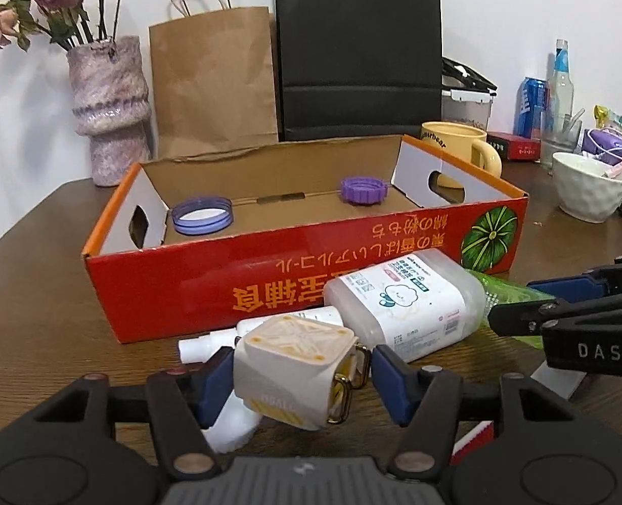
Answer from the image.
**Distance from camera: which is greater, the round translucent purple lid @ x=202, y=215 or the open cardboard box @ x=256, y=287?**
the round translucent purple lid

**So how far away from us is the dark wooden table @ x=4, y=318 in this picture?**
24.9 cm

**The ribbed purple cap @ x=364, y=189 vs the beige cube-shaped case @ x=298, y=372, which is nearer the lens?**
the beige cube-shaped case

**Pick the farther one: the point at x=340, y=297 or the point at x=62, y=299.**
the point at x=62, y=299

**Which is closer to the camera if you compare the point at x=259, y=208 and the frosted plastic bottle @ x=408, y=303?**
the frosted plastic bottle @ x=408, y=303

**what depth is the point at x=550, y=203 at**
44.0 cm

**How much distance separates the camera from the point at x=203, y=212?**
39.7 cm

